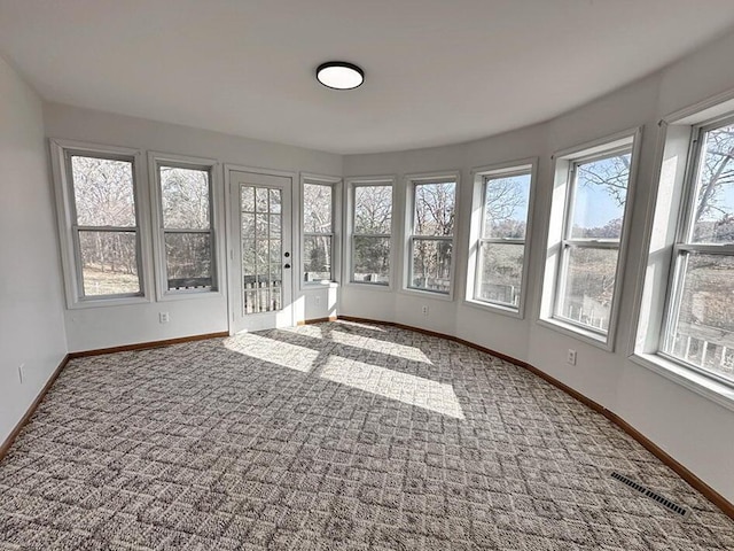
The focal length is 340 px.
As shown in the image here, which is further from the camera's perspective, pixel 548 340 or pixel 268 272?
pixel 268 272

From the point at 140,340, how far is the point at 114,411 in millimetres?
1412

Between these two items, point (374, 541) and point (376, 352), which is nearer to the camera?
point (374, 541)

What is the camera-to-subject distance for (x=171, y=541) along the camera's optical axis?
57.6 inches

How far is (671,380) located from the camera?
2049 mm

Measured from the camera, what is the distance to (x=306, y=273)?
493 cm

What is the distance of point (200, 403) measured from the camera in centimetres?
261

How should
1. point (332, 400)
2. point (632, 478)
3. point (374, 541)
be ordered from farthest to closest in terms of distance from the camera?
point (332, 400) → point (632, 478) → point (374, 541)

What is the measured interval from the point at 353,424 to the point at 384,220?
9.89ft

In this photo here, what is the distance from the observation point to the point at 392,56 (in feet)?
6.82

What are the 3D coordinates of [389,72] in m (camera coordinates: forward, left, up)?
(2.29, -0.15, 1.38)

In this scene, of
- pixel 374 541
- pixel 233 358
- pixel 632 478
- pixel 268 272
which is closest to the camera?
pixel 374 541

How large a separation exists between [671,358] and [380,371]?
7.25 feet

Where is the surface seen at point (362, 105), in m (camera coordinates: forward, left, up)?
(2.88, 0.03, 1.46)

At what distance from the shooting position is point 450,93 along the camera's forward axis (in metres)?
2.60

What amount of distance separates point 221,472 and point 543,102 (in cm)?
347

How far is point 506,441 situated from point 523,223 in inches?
88.6

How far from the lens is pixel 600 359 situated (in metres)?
2.63

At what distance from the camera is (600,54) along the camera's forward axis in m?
1.99

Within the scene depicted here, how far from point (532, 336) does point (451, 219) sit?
1.70 m

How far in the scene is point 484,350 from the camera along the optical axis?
3879 millimetres

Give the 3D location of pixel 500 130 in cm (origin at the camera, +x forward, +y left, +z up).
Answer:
(347, -138, 150)

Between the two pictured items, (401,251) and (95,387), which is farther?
(401,251)
